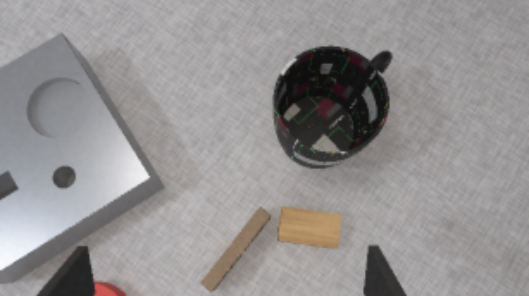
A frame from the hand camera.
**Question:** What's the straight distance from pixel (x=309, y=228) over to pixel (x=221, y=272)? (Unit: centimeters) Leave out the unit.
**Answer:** 8.2

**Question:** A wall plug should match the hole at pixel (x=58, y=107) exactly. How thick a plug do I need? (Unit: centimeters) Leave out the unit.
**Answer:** 5.2

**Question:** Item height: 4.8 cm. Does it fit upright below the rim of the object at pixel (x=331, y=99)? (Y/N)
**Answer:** Y

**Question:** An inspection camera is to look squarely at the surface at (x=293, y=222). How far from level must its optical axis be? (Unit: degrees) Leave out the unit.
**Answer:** 90

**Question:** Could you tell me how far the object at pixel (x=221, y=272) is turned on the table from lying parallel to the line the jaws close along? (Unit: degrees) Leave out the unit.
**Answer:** 52

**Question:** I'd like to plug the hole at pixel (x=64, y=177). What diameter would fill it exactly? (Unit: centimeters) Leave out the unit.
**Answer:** 1.8

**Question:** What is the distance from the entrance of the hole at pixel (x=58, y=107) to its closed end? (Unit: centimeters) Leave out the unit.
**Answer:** 0.7

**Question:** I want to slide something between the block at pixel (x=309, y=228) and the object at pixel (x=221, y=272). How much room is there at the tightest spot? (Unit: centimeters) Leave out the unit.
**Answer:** 0.8

